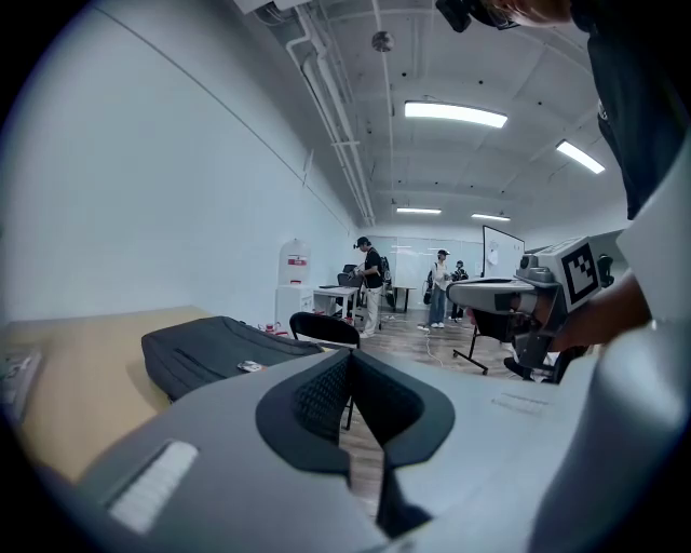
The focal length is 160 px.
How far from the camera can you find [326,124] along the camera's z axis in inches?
56.81

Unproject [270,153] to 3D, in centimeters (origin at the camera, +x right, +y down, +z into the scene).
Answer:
(-68.9, -106.1, 119.5)

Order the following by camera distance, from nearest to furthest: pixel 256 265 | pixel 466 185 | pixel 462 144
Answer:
pixel 256 265
pixel 462 144
pixel 466 185

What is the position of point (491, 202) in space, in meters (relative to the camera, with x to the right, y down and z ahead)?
(4.054, -1.971, 3.507)

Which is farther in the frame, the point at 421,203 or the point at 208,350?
the point at 421,203

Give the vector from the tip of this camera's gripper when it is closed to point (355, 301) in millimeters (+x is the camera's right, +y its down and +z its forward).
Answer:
(132, 449, 2641)

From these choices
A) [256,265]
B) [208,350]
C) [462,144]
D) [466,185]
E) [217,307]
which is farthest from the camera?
[466,185]

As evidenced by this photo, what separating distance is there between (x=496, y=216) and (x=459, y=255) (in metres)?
1.429

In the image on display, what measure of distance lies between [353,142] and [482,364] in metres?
3.104

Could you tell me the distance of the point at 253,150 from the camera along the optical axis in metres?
1.009

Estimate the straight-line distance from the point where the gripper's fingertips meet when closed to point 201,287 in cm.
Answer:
112.8

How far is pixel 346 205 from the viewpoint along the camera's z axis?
3489mm

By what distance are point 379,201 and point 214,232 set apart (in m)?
4.453

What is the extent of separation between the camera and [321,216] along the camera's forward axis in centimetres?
235.4

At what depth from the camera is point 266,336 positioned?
451mm

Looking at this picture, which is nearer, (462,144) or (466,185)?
(462,144)

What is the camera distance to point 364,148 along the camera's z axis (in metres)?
2.672

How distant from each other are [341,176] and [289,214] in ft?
6.481

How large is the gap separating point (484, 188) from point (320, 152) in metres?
4.090

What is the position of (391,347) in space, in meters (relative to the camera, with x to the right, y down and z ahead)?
(0.601, 1.028, 2.090)

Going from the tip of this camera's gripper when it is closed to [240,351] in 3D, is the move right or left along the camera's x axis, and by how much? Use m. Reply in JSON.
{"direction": "left", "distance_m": 0.282}

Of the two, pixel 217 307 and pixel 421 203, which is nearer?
pixel 217 307

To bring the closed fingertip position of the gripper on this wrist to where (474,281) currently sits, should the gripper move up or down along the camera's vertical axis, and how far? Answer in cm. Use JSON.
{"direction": "up", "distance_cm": 4.2}

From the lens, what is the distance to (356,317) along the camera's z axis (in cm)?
321.4

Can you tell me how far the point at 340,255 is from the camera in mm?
3401

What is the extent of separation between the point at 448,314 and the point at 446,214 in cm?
274.8

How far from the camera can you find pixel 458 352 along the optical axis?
1735 millimetres
